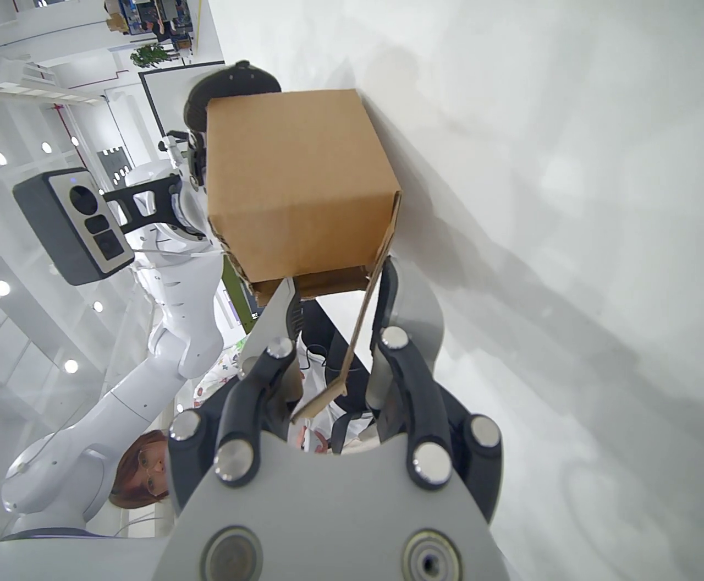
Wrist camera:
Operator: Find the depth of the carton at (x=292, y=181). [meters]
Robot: 0.104 m
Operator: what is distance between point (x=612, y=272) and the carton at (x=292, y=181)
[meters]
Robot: 0.110 m
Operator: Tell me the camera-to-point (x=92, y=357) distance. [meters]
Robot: 4.259 m
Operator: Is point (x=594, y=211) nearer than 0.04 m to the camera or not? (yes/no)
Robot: No
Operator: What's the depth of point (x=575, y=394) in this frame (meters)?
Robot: 0.093 m
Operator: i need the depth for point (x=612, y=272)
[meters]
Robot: 0.069 m
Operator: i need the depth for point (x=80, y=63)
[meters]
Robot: 4.186 m
